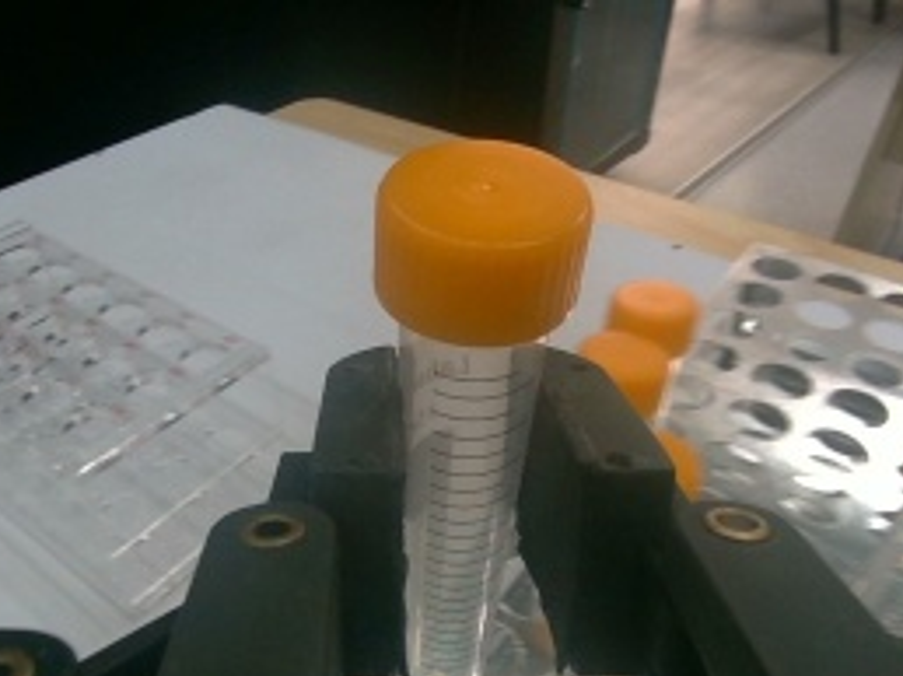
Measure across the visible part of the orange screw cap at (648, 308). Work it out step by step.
True size ≈ 1.9 cm
Edge pixels: (618, 294), (694, 330)
Apparent size = √((694 - 618)² + (330 - 294)²) = 84 px
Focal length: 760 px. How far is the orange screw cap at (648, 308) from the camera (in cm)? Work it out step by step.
Distance from the camera = focal length · true size / apparent size = 760 · 1.9 / 84 = 17.2 cm
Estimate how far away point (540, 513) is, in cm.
8.9
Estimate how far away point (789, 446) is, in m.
0.223
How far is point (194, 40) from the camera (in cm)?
102.0
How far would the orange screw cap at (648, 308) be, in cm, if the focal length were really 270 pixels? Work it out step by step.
Distance from the camera = focal length · true size / apparent size = 270 · 1.9 / 84 = 6.1 cm
